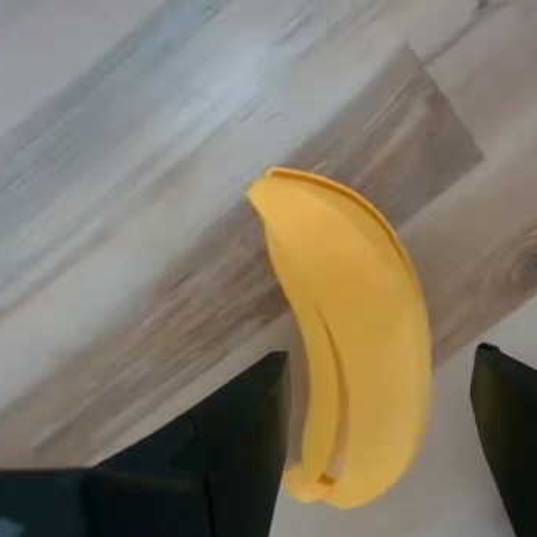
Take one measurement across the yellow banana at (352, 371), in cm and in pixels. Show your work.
Real span ≈ 8.8 cm
Opposite edges: (327, 178), (369, 502)
Span in pixels = √((369 − 327)² + (502 − 178)²) = 327 px
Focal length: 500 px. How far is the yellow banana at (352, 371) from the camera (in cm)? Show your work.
Distance from the camera = focal length × real span ÷ span in pixels = 500 × 8.8 ÷ 327 = 13.5 cm
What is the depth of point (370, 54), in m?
0.14
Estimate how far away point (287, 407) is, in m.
0.10
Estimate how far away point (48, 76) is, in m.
0.13
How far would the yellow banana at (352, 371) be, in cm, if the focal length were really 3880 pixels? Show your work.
Distance from the camera = focal length × real span ÷ span in pixels = 3880 × 8.8 ÷ 327 = 104.4 cm
